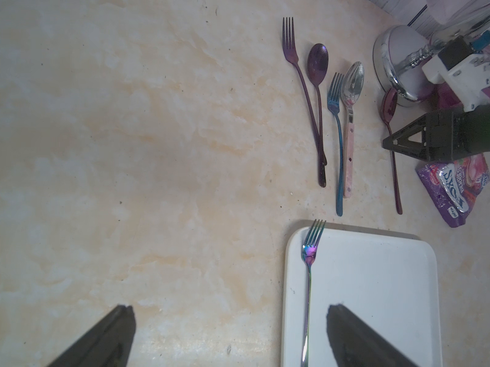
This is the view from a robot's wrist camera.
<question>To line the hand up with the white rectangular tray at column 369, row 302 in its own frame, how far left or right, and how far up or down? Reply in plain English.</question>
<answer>The alignment correction needed for the white rectangular tray at column 369, row 302 in gripper coordinates is 8.6 inches right and 7.4 inches down.</answer>
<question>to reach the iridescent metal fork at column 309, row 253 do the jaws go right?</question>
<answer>yes</answer>
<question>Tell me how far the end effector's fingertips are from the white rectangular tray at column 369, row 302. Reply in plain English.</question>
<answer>The distance separating the white rectangular tray at column 369, row 302 from the fingertips is 12.6 inches.</answer>
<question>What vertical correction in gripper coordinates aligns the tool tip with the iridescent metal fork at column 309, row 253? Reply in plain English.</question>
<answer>The gripper's vertical error to the iridescent metal fork at column 309, row 253, expressed in its own frame, is 4.1 inches down.</answer>
